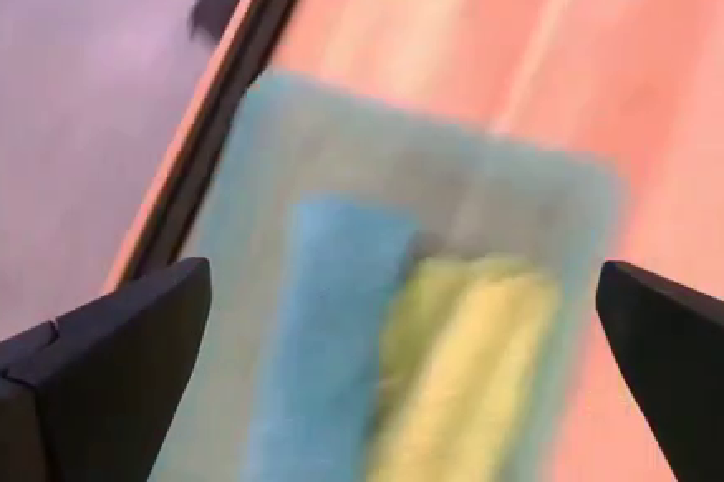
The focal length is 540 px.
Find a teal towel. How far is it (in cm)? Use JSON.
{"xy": [350, 239], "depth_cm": 30.9}
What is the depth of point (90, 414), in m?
0.067
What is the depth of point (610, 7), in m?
0.308
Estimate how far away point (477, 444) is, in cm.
23.3
